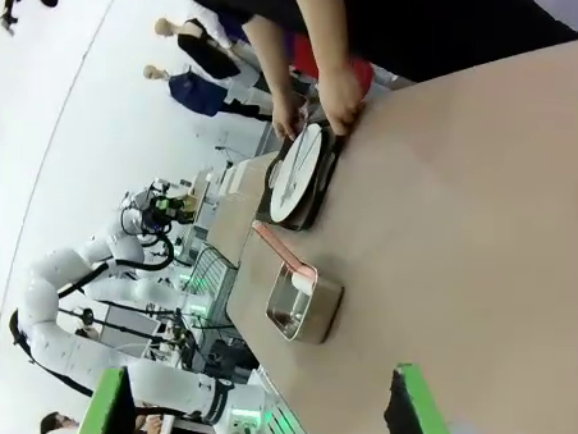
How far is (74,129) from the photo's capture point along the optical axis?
14.446 ft

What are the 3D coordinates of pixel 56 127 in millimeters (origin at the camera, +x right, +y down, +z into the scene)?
(-2398, -969, 4339)

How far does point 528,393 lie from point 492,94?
15.03 inches

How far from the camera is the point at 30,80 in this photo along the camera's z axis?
4.15 m

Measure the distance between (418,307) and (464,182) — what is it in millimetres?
168

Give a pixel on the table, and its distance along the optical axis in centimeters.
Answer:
[499,233], 46.8 centimeters

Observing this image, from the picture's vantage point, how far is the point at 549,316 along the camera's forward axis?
0.37 meters

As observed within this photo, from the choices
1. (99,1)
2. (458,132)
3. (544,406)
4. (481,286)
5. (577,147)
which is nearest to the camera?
(544,406)

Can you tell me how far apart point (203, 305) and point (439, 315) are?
6.365 ft

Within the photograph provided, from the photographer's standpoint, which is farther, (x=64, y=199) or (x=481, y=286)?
(x=64, y=199)

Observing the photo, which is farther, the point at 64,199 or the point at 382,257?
the point at 64,199

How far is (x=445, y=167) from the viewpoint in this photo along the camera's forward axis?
1.982 feet

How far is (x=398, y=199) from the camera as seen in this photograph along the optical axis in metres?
0.69

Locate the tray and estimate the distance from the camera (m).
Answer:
[319,191], 0.972 m

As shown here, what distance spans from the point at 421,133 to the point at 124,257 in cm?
99.2

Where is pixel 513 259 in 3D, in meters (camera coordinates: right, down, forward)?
(0.231, 0.040, 0.436)

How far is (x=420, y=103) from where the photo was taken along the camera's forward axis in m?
0.73

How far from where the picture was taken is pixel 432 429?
0.340 feet

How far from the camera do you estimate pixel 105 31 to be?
437.5 centimetres
